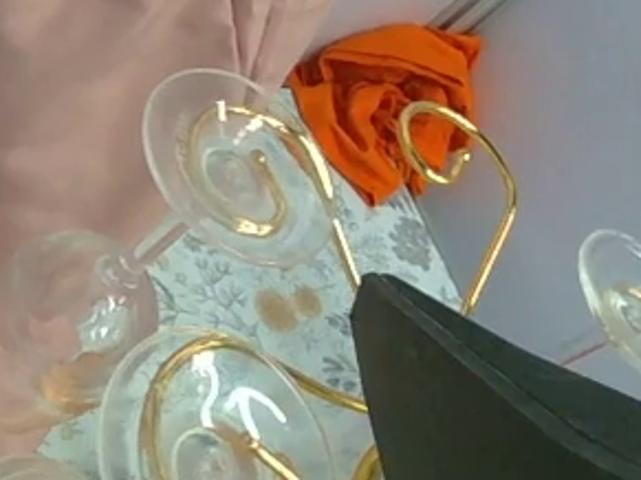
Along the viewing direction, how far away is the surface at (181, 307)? 71.6cm
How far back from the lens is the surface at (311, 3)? 37.8cm
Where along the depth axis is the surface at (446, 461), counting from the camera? 11.7cm
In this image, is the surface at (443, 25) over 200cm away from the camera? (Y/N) N
